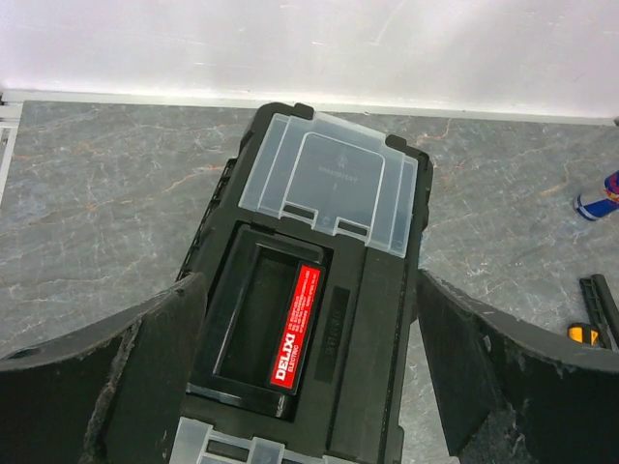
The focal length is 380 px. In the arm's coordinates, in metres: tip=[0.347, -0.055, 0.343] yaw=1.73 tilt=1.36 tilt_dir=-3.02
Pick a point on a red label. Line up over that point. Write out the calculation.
Red label: at (288, 355)
Spot straight below the gripper: (276, 347)
Gap right in the picture ≈ 0.008 m
Gap up in the picture ≈ -0.004 m
Picture right, in the arm's axes = (cos(yaw), sin(yaw)) = (cos(1.73), sin(1.73)) = (-0.159, 0.987)
Picture up, in the arm's axes = (-sin(yaw), cos(yaw)) = (-0.987, -0.159)
Move = gap right · picture right + gap up · picture up = 0.008 · (-0.159, 0.987) + (-0.004) · (-0.987, -0.159) = (0.003, 0.009) m
Goal = tip + move = (0.347, -0.055) + (0.003, 0.009) = (0.350, -0.046) m
Distance to move = √(0.003² + 0.009²) = 0.009 m
Lined up before the move (within 0.02 m)? 0.009 < 0.02, so yes
